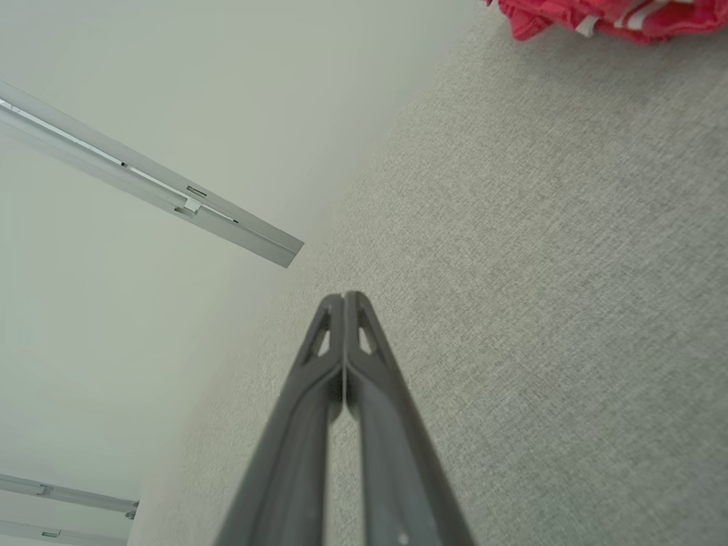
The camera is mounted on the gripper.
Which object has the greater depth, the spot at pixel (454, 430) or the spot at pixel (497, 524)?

the spot at pixel (454, 430)

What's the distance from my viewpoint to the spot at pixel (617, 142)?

182 millimetres

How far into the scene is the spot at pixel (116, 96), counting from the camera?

587 millimetres

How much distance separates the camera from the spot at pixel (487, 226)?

221 millimetres

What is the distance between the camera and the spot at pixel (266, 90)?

630 millimetres

